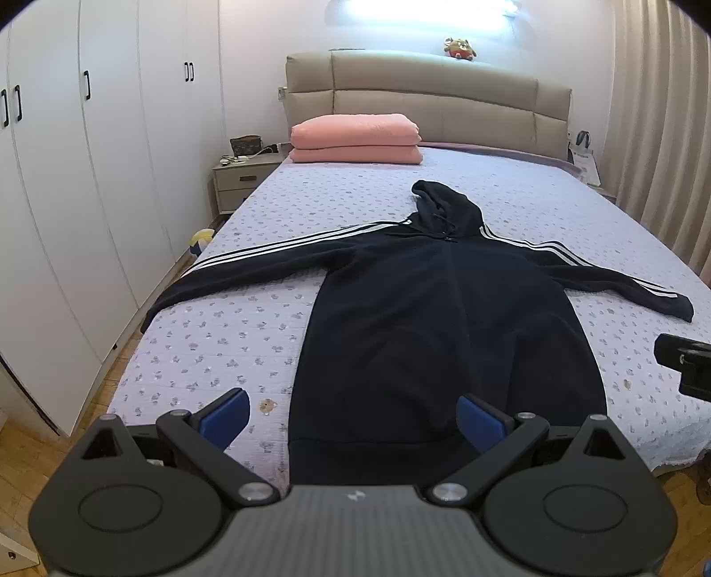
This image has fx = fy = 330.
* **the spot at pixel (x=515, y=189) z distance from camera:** 124 cm
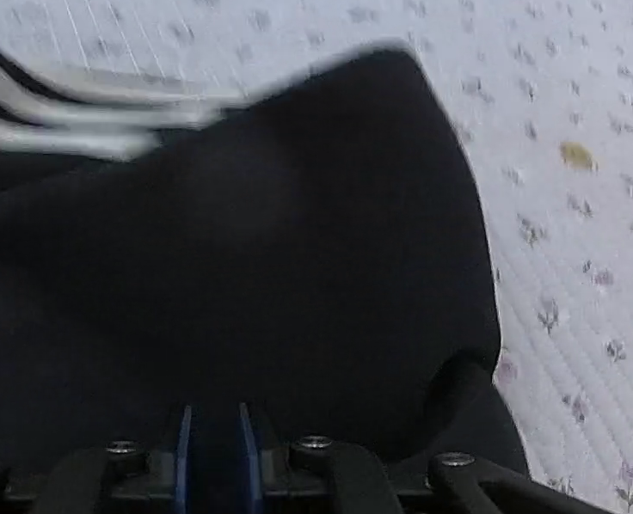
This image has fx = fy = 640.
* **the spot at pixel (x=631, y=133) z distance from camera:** 34 cm
